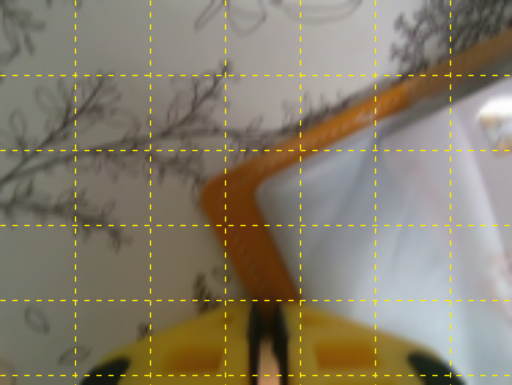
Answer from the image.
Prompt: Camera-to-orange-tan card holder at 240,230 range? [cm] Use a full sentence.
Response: In camera coordinates, the orange-tan card holder at 240,230 has a depth of 8.9 cm.

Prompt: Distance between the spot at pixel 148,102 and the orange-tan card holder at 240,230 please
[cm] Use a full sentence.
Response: The estimated distance from the orange-tan card holder at 240,230 to the spot at pixel 148,102 is 3.6 cm.

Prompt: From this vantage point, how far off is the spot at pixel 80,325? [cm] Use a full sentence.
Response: The picture puts the spot at pixel 80,325 at a depth of 8.6 cm.

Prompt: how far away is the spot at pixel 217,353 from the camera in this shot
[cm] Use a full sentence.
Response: The spot at pixel 217,353 has a depth from the camera of 6.8 cm.

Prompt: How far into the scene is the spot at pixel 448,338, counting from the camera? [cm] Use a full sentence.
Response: Along the camera's viewing axis, the spot at pixel 448,338 is 10.9 cm out.

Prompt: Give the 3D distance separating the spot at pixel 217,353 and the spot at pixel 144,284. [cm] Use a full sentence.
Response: The distance separating the spot at pixel 217,353 and the spot at pixel 144,284 is roughly 2.9 cm.

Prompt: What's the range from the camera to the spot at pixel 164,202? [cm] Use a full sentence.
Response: From the lens, the spot at pixel 164,202 is about 8.5 cm away.

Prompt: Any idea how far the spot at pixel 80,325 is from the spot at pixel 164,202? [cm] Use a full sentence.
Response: Between the spot at pixel 80,325 and the spot at pixel 164,202, the distance is 3.5 cm.

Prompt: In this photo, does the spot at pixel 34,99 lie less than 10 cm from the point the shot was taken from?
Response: yes

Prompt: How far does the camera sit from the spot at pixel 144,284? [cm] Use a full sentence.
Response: The picture puts the spot at pixel 144,284 at a depth of 8.7 cm.

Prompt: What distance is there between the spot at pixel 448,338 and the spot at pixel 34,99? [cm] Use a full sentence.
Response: Taking depth into account, the spot at pixel 448,338 and the spot at pixel 34,99 are 12.6 cm apart.

